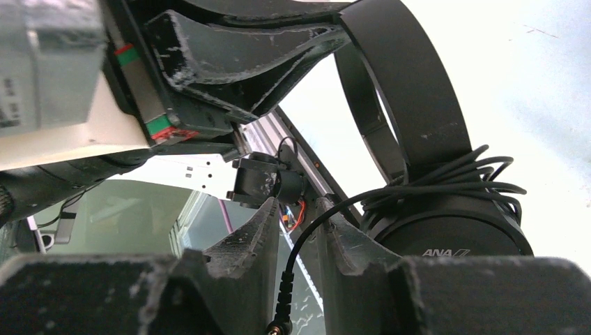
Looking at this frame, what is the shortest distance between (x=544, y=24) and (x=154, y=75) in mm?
412

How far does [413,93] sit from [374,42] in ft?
0.08

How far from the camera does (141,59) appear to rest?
0.09 m

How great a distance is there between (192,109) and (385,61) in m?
0.07

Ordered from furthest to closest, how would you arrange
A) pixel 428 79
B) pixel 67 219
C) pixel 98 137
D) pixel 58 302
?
pixel 67 219 > pixel 428 79 > pixel 98 137 > pixel 58 302

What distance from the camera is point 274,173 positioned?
481mm

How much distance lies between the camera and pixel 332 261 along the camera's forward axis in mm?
87

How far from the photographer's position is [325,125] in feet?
1.79

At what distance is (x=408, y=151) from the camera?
11.4 centimetres

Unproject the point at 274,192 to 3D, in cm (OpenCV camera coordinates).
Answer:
(-3.8, 4.2, 50.0)

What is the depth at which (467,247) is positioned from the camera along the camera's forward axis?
0.402ft

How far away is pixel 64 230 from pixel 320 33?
2.678 ft

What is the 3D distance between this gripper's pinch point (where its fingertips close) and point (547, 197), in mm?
294

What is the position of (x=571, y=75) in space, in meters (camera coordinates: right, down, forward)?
(0.277, -0.094, 0.301)

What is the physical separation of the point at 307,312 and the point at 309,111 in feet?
1.19

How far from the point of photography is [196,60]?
0.298 ft

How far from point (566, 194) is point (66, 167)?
39.7 centimetres

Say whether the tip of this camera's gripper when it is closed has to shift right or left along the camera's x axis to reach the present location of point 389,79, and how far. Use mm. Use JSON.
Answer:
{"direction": "right", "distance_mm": 35}

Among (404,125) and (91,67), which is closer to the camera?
(91,67)

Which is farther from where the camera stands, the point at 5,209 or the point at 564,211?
the point at 564,211

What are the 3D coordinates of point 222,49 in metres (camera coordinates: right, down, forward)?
(-0.027, -0.042, 0.107)

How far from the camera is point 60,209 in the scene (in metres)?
0.69

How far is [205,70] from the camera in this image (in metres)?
0.09

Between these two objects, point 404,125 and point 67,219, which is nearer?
point 404,125

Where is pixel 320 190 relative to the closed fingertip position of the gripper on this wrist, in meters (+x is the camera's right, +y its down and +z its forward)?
(0.041, 0.022, 0.375)

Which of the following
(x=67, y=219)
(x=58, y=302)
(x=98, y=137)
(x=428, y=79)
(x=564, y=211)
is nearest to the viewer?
(x=58, y=302)

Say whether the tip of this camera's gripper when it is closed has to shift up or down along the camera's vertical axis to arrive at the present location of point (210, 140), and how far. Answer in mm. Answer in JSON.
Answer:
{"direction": "up", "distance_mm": 31}
